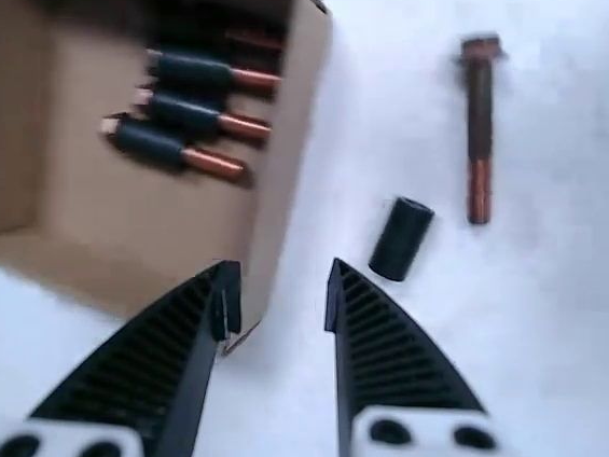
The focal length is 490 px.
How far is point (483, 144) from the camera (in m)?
0.200
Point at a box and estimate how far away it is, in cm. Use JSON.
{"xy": [0, 122], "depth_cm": 24.9}
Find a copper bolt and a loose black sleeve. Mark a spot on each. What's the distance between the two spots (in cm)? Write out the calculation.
Copper bolt: pixel (479, 128), depth ≈ 19.9 cm
Loose black sleeve: pixel (400, 239), depth ≈ 21.0 cm
Gap across the image ≈ 5.4 cm
Depth gap = 21.0 − 19.9 = 1.1 cm
Total distance = √(gap across the image² + depth gap²) = √(5.4² + 1.1²) = 5.5 cm
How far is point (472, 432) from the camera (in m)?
0.075
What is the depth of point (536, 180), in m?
0.205
